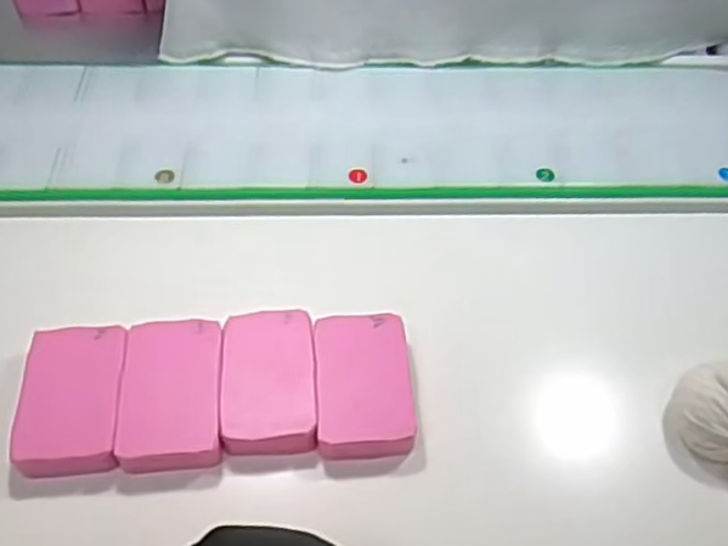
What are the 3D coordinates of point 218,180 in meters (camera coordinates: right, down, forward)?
(-0.087, -0.055, 0.468)

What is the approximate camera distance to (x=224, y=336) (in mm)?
392

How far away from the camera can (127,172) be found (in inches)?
18.52

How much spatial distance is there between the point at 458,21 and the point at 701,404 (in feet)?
0.975

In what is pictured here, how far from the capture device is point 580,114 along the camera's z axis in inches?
19.90

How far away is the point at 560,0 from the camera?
0.509m

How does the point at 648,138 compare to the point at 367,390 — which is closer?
the point at 367,390

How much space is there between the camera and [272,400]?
36.8 cm

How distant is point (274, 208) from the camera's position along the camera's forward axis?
0.468 metres

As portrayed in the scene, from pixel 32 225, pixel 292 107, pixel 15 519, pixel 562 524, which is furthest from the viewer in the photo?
pixel 562 524

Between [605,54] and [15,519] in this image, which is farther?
[605,54]

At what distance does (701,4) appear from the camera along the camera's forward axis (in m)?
0.524

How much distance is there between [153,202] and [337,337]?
0.496 feet

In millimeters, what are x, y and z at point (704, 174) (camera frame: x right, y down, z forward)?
(213, -62, 477)

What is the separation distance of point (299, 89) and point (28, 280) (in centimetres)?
20.8

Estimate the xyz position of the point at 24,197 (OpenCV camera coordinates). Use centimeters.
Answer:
(-19.8, -4.4, 46.4)

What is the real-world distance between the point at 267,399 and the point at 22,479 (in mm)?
116

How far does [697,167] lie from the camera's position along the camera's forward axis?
0.480m

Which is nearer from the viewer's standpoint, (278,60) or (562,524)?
(278,60)

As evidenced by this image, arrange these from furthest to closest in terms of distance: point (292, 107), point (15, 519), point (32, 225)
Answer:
point (292, 107) → point (32, 225) → point (15, 519)

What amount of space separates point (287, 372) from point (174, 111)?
0.212m

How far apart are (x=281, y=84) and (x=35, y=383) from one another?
25.3cm

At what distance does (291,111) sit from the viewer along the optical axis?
503 millimetres
